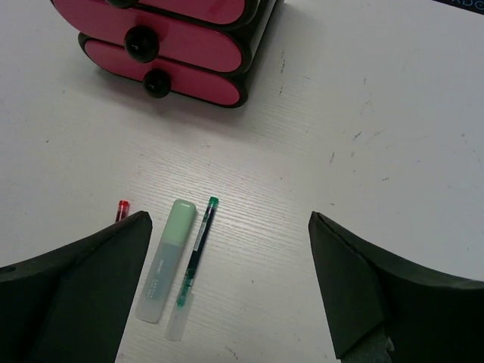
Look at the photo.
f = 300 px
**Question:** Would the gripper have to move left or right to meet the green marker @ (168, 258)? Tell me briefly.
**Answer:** From what I can see, left.

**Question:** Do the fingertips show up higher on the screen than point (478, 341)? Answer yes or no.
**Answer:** Yes.

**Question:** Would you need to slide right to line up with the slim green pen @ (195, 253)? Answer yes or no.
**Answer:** No.

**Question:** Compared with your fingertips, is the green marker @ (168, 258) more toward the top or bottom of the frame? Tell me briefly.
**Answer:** The green marker @ (168, 258) is nearer the bottom of the frame than the fingertips.

